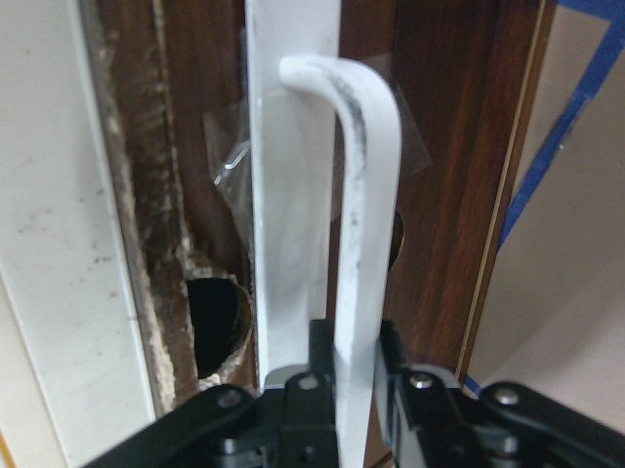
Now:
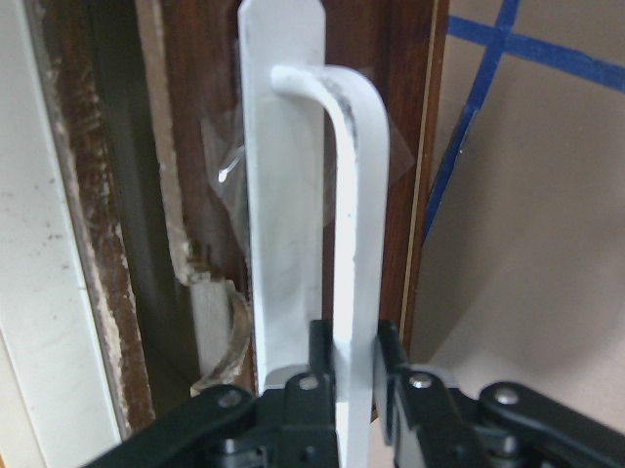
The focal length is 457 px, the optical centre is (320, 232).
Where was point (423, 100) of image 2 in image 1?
[522, 85]
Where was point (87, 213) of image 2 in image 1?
[143, 233]
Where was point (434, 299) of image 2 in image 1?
[504, 310]
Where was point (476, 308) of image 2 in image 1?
[556, 325]
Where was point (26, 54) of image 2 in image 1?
[71, 24]
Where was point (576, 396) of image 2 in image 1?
out of view
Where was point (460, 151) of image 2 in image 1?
[560, 146]
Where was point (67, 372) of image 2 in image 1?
[112, 414]
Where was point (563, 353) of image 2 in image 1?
out of view
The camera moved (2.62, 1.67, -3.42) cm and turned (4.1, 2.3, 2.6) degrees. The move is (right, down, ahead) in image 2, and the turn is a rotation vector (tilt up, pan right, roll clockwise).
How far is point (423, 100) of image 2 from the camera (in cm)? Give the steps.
In image 1: (522, 85)
Lens distortion: small
Without the rotation = (522, 85) rotated by (-4.1, -2.3, -2.6) degrees = (491, 114)
Parallax in x = 491 - 423 = 68 px
Pixels from centre = 491 - 320 = 171 px
Depth = (focal length · move right - pixels from centre · move ahead) / parallax = (457 · 2.62 - 171 · (-3.42)) / 68 = (1197.34 - (-584.82)) / 68 = 1782.16 / 68 = 26.2 cm
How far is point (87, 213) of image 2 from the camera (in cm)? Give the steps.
In image 1: (143, 233)
Lens distortion: small
Without the rotation = (143, 233) rotated by (-4.1, -2.3, -2.6) degrees = (122, 275)
Parallax in y = 275 - 213 = 62 px
Pixels from centre = 275 - 232 = 43 px
Depth = (focal length · move down - pixels from centre · move ahead) / parallax = (457 · 1.67 - 43 · (-3.42)) / 62 = (763.19 - (-147.06)) / 62 = 910.25 / 62 = 14.7 cm
